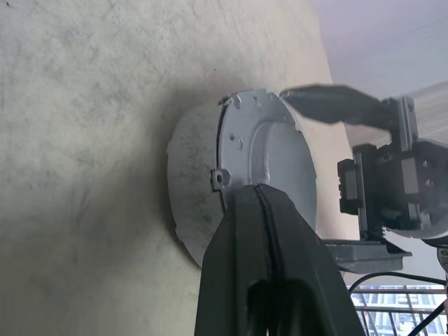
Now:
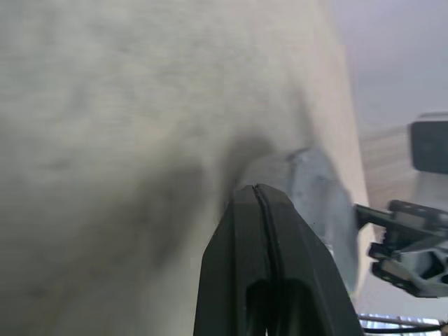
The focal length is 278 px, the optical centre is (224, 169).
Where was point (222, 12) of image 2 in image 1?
out of view
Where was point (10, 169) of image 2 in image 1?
out of view
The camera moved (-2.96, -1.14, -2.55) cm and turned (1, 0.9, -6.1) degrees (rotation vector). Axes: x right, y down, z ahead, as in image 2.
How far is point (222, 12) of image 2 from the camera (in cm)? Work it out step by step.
Match in image 1: out of view, so can't triangulate
Depth by eye ≈ 14.4 cm
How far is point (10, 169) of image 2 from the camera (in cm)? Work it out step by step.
Match in image 1: out of view, so can't triangulate
Depth by eye ≈ 5.5 cm
